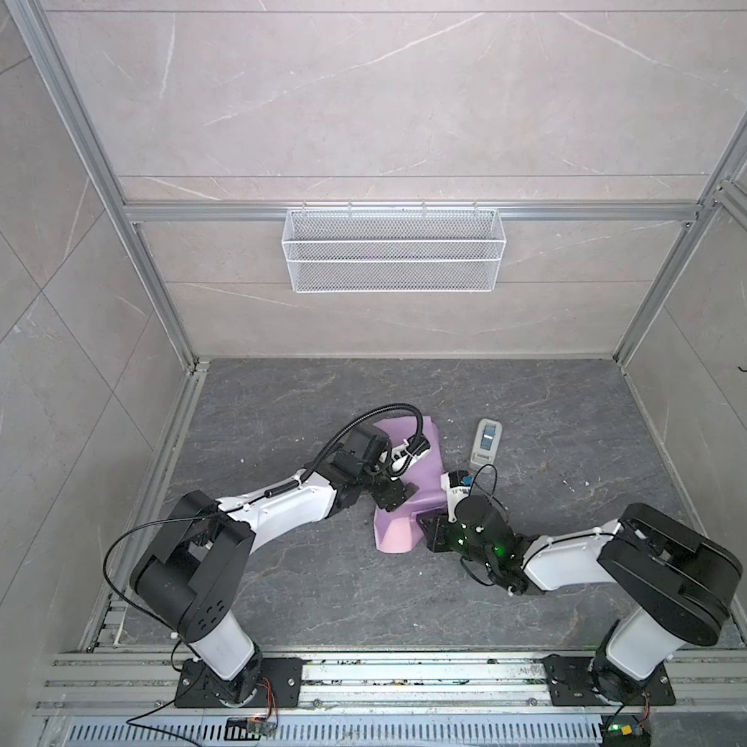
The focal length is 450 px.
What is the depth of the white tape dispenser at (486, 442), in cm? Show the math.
Physical size ≈ 11.7 cm
Edge pixels: (481, 467), (491, 418)
Apparent size = sqrt((491 - 481)^2 + (467 - 418)^2) = 50 px
Distance = focal length * physical size / apparent size = 450 * 11.7 / 50 = 105.3 cm
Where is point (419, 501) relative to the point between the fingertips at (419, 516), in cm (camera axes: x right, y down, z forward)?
-0.1, -3.7, -2.6
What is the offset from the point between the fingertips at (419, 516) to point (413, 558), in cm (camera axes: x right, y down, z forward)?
-1.4, 7.6, -1.9
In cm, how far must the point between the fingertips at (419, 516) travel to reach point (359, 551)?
13.6
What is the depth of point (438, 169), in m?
0.878
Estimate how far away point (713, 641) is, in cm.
45.0
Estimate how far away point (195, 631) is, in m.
0.458
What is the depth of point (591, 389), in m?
1.167
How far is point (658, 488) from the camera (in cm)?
98.8
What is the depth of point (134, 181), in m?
0.900
